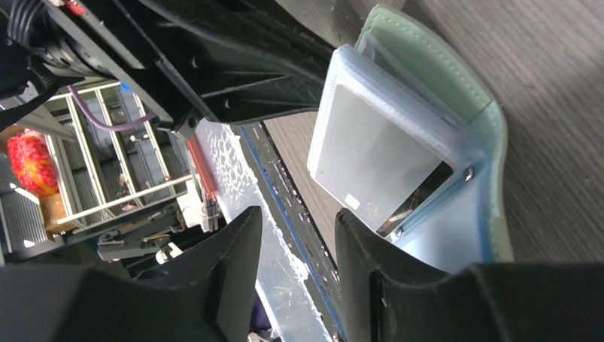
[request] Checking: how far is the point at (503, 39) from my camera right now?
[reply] approximately 4.1 inches
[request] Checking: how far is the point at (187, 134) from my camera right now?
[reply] approximately 6.9 inches
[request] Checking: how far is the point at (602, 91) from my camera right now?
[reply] approximately 3.4 inches
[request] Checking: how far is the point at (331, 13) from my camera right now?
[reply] approximately 7.0 inches
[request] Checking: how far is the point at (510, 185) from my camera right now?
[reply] approximately 4.6 inches
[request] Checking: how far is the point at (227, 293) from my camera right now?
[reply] approximately 3.1 inches
